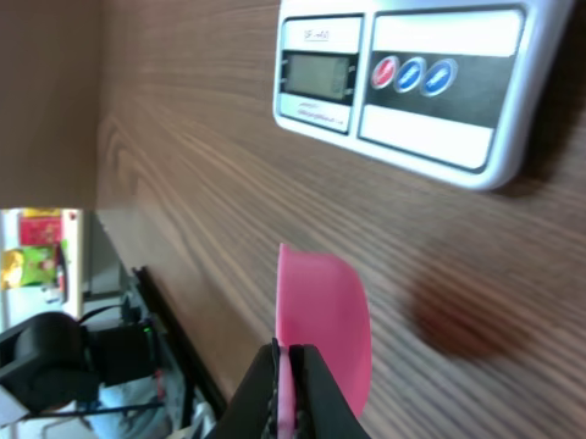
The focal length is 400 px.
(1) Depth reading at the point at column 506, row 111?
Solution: 13.2 cm
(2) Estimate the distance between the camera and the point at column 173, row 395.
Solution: 39.0 cm
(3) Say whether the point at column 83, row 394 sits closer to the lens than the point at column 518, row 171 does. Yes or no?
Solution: no
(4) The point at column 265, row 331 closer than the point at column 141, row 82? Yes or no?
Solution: yes
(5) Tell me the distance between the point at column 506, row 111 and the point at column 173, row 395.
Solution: 38.4 cm
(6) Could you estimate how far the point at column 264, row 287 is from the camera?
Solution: 30.3 cm
